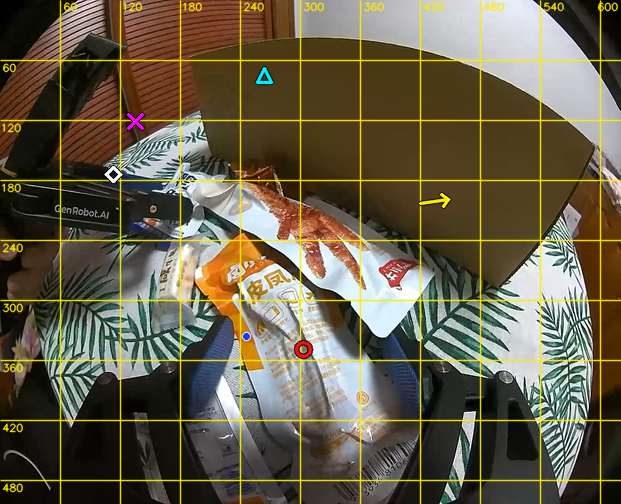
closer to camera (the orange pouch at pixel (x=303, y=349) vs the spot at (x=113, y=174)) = orange pouch at pixel (x=303, y=349)
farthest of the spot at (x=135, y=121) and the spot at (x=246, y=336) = spot at (x=135, y=121)
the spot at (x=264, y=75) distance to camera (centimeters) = 12.7
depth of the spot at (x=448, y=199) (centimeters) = 11.8
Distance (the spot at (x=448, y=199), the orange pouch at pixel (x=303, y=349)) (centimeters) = 11.3
